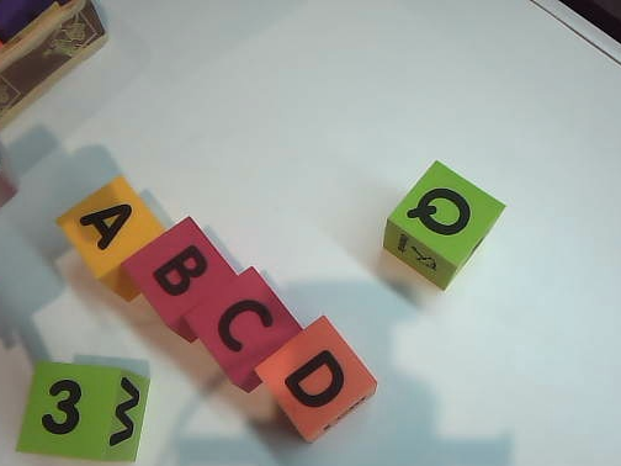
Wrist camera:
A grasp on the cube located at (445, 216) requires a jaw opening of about 5.2 centimetres.
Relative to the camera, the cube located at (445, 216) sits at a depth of 33.8 centimetres.
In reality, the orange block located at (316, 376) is 5.0 centimetres wide.
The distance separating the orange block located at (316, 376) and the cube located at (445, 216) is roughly 12.4 centimetres.
